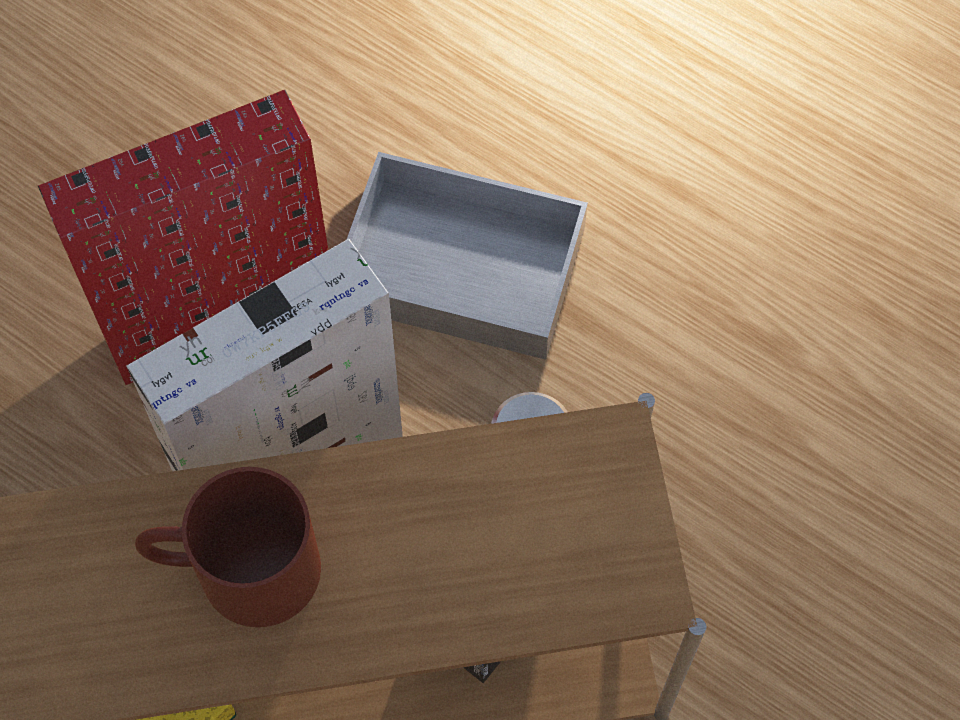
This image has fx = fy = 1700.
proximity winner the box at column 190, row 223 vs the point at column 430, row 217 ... The box at column 190, row 223.
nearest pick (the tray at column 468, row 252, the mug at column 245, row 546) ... The mug.
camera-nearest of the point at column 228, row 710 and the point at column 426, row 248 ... The point at column 228, row 710.
